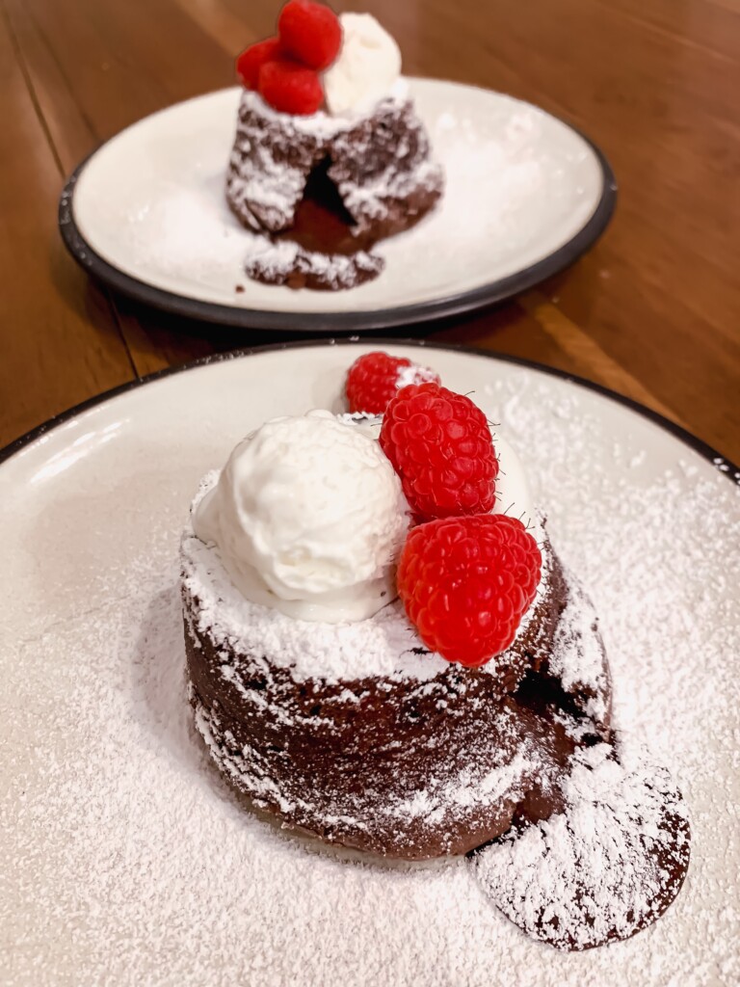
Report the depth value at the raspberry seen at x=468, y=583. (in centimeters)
19.5 centimeters.
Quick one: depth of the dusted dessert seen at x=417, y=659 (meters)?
0.211 meters.
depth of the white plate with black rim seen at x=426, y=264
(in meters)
0.365 meters.
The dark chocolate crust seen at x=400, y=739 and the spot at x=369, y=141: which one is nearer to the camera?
The dark chocolate crust seen at x=400, y=739.
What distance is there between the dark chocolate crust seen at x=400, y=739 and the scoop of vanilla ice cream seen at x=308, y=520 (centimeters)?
4.6 centimeters.
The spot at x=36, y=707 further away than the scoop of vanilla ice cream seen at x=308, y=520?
Yep.
